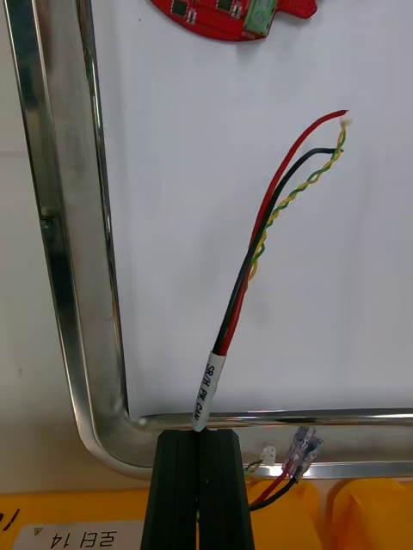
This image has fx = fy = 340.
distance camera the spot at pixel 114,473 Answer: 9.1 inches.
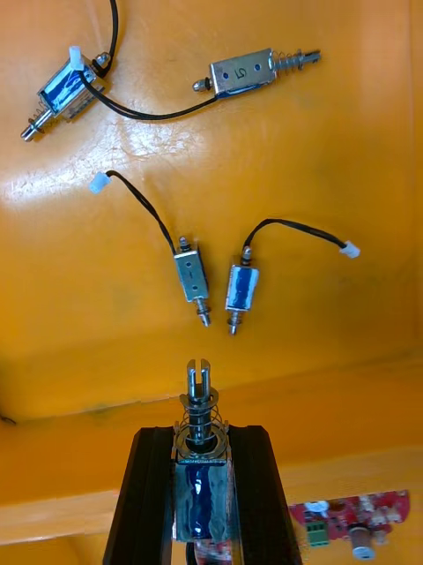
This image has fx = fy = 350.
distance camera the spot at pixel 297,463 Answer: 7.1 inches.
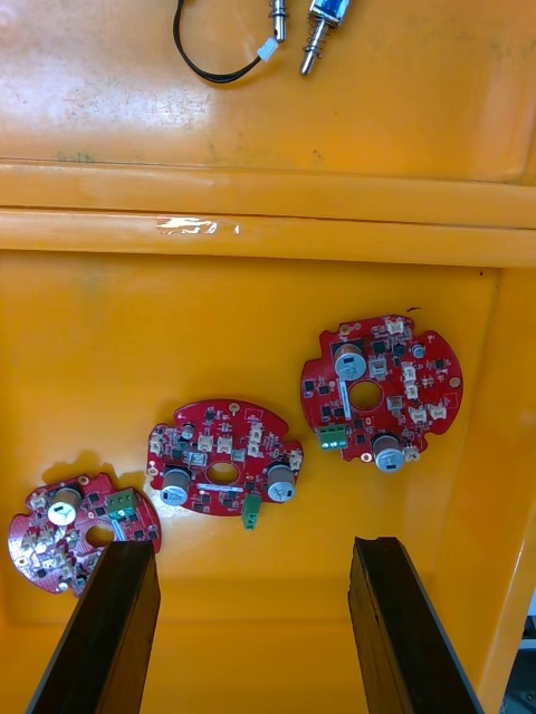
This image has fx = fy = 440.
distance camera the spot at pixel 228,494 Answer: 10.8 inches.
